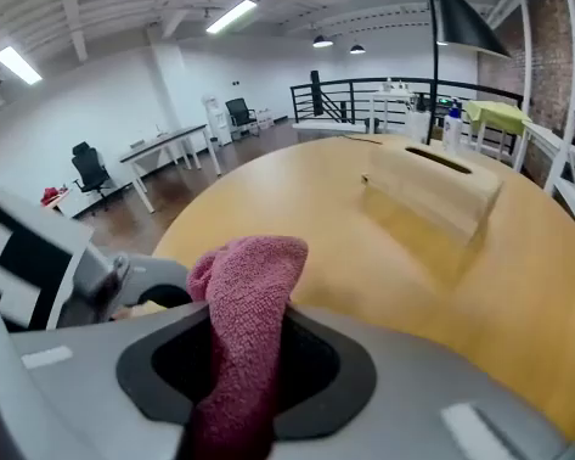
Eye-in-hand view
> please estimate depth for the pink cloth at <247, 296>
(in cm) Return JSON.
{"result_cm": 8.9}
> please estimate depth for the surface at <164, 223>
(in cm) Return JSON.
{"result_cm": 169.0}
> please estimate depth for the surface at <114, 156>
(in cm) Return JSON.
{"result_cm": 237.3}
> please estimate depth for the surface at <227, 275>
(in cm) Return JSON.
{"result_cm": 9.5}
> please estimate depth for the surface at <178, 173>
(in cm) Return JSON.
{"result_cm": 281.6}
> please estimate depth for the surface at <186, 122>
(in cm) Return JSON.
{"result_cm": 307.6}
